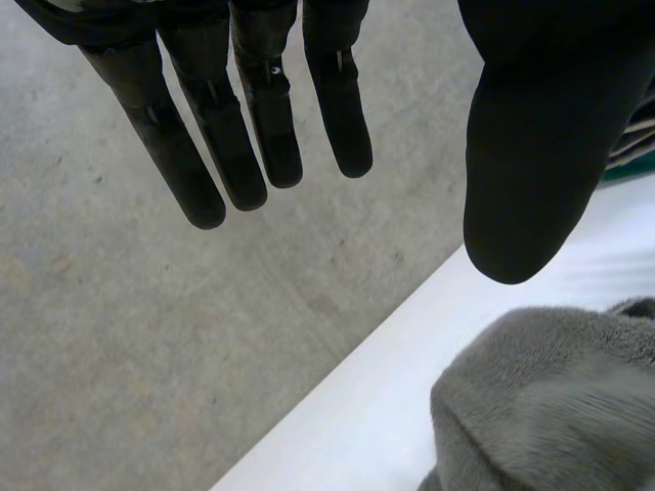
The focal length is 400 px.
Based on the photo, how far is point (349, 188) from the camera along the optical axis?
30.57 inches

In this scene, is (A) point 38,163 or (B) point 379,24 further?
(B) point 379,24

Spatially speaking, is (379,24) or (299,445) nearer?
(299,445)

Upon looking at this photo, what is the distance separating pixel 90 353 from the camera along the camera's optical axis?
0.592 m

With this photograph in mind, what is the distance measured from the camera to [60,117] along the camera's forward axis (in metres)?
0.614

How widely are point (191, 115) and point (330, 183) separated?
27.1 cm

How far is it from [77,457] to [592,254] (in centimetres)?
75.0

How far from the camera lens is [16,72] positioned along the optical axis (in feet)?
1.970

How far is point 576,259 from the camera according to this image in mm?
506

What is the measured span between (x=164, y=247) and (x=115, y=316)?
0.420 ft

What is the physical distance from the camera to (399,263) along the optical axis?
796mm

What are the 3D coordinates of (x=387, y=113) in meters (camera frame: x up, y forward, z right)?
(0.281, 0.828, 0.121)

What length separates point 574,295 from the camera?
44.6cm

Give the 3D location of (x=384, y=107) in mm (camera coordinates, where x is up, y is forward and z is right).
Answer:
(292, 828, 115)

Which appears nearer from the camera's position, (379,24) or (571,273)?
(571,273)

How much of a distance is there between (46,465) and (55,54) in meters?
0.612

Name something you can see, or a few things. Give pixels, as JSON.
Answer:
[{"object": "grey towel", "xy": [553, 409]}]

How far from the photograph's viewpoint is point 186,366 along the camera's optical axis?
636 mm
